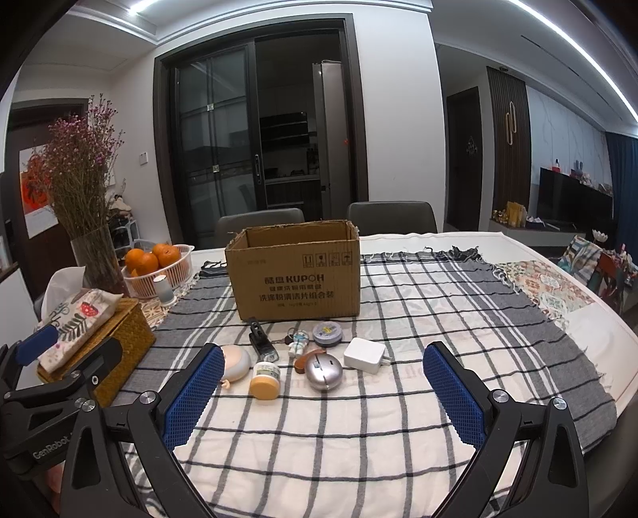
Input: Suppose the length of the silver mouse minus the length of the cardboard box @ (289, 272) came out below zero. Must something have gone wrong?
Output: no
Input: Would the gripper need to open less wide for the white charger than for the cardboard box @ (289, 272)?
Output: yes
